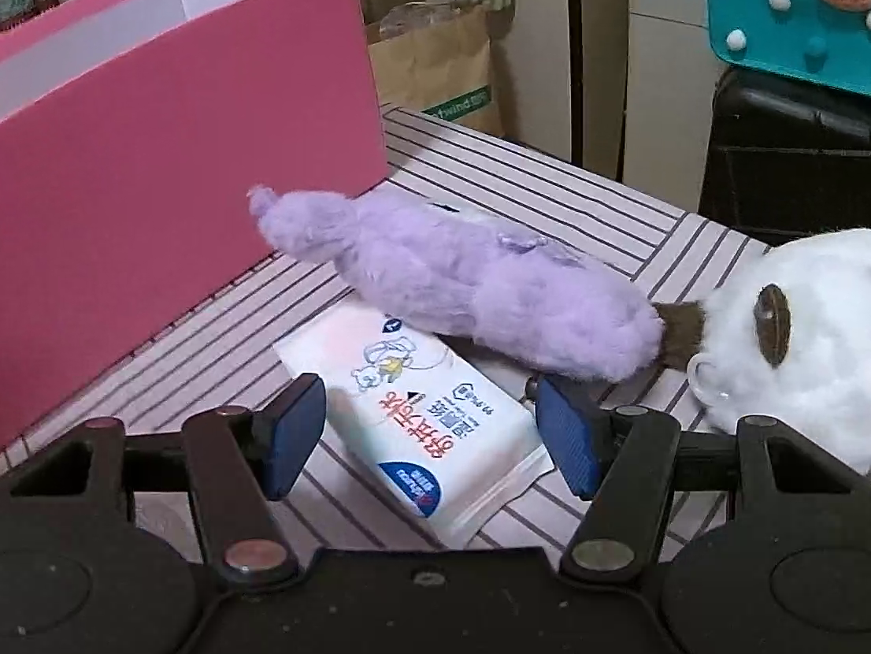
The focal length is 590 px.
the move from the pink box @ (84, 197) to the purple plush @ (462, 291) in camera left/right, up/down, forward/back? Right: 0.128 metres, down: 0.030 metres and back: 0.021 metres
Given the pink box @ (84, 197), is the wipes pack @ (431, 418) left or right of it in the image? Right
Is the wipes pack @ (431, 418) too wide to go between the gripper's fingers at their full opening of 0.029 metres? Yep
Direction in the image for moving the pink box @ (84, 197) to the wipes pack @ (431, 418)? Answer up or down. Down
